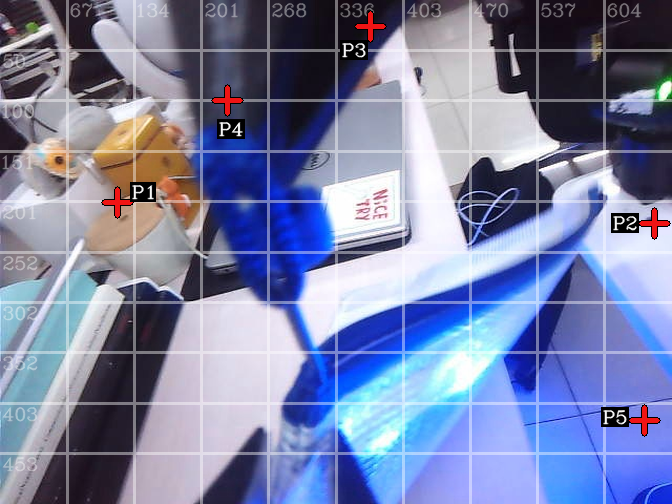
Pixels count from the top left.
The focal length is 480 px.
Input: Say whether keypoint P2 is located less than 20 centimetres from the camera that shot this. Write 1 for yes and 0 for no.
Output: 0
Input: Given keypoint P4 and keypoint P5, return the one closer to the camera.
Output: Keypoint P4
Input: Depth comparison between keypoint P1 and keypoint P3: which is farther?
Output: Keypoint P1
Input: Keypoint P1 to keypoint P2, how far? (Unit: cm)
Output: Approximately 56.2 centimetres
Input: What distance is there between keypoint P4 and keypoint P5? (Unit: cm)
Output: Approximately 118.1 centimetres
